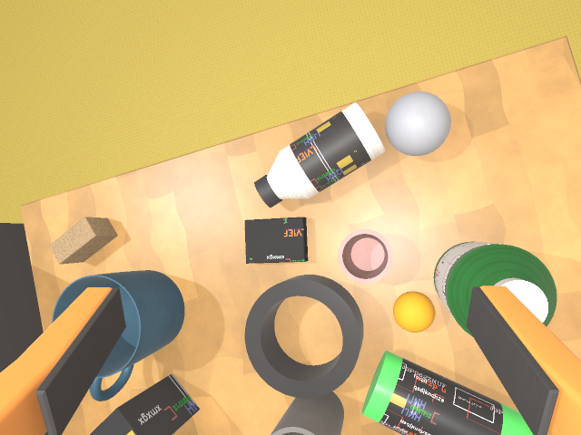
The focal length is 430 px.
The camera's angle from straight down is 14 degrees.
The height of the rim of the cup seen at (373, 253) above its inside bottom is 3.9 centimetres.
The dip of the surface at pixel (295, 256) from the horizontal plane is 0 degrees.
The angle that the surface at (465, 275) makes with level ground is 55 degrees.
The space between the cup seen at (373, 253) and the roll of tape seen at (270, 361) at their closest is 1.6 centimetres.
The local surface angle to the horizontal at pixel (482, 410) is 53 degrees.
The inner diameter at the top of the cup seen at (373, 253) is 4.0 centimetres.
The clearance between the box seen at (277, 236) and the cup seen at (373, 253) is 3.7 centimetres.
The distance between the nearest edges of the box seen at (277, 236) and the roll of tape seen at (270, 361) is 1.4 centimetres.
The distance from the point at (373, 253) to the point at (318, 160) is 10.8 centimetres.
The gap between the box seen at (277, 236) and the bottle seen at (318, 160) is 1.2 centimetres.
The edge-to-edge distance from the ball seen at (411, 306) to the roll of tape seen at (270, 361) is 3.1 centimetres.
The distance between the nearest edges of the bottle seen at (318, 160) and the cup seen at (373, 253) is 5.0 centimetres.
